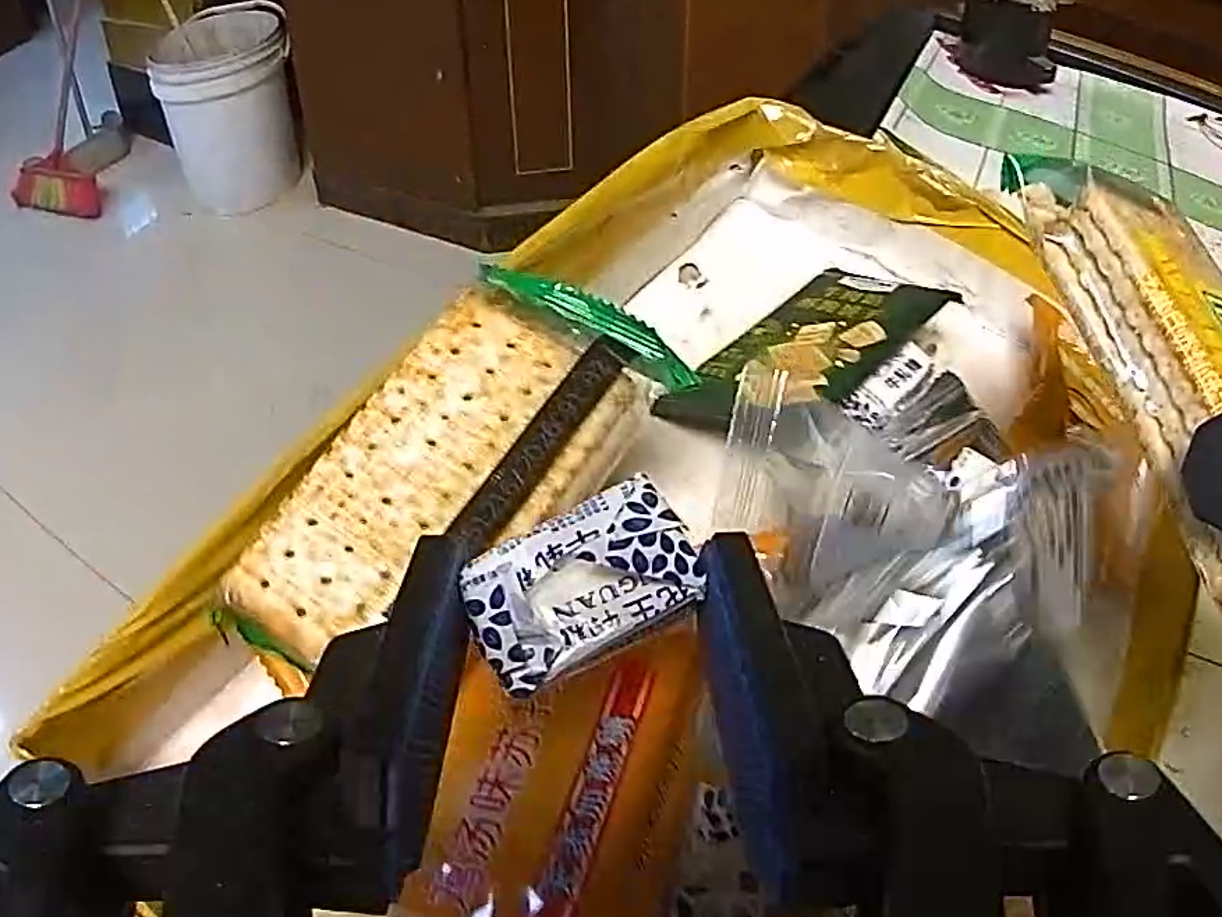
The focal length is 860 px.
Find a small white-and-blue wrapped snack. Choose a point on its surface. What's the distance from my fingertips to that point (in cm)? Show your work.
Where the fingertips would meet: at (576, 560), depth: about 13.1 cm
Small white-and-blue wrapped snack: at (580, 592), depth: about 11.1 cm
Forward = object depth - fingertip depth = 11.1 - 13.1 = -2.0 cm
Right of the fingertips: about 0.0 cm
Down from the fingertips: about 0.0 cm
Total distance = sqrt(forward^2 + right^2 + down^2) = sqrt((-2.0)^2 + 0.0^2 + 0.0^2) = 2.0 cm
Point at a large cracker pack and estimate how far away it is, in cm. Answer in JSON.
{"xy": [414, 453], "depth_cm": 16.7}
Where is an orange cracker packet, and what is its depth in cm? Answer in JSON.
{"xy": [565, 831], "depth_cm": 12.2}
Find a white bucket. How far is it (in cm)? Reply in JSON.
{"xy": [218, 106], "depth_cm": 158.7}
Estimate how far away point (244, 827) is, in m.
0.06
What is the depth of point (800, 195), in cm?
29.5
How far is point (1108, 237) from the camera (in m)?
0.14
